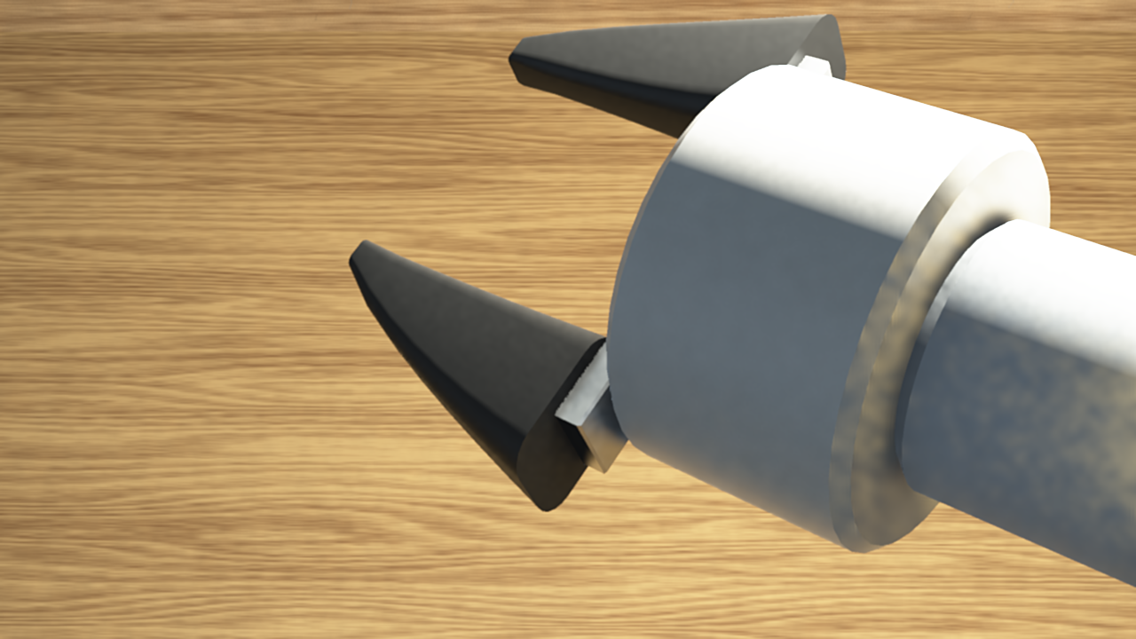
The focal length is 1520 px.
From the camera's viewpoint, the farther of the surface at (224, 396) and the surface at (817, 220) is the surface at (224, 396).
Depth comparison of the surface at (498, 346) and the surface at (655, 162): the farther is the surface at (655, 162).
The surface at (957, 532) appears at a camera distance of sixty-nine centimetres.
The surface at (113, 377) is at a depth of seventy-five centimetres.
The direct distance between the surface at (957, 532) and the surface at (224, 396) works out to thirty-five centimetres.
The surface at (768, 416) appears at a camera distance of twenty-five centimetres.
